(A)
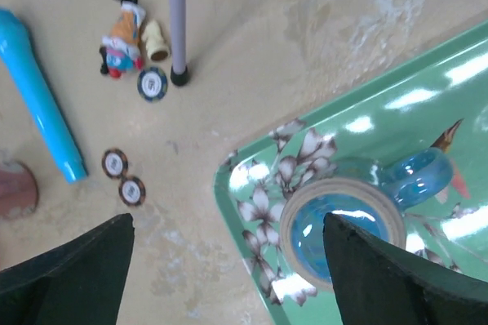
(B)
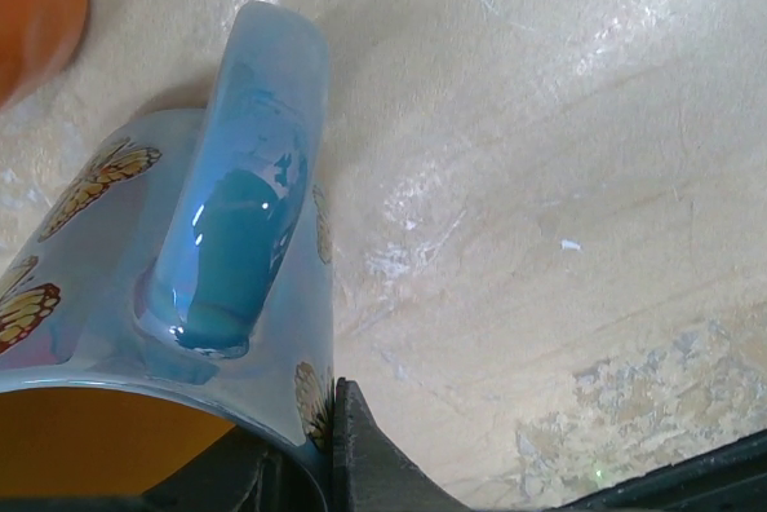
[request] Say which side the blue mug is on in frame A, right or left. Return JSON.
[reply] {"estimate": "right"}
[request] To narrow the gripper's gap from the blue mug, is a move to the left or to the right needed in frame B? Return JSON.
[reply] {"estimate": "left"}
